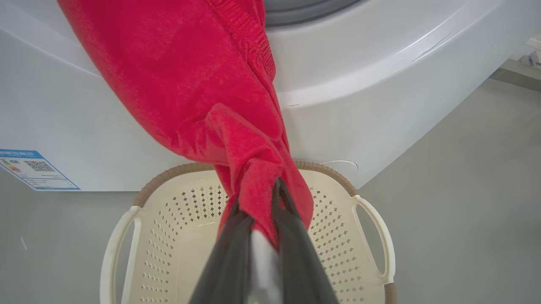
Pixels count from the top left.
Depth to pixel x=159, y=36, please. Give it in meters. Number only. 0.150
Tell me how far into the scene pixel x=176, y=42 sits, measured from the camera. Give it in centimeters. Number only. 15.4
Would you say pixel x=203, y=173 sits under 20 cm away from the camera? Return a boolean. False
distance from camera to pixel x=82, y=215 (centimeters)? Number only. 34.4
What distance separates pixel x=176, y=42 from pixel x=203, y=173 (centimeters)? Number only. 17.8
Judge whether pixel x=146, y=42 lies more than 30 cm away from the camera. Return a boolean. False
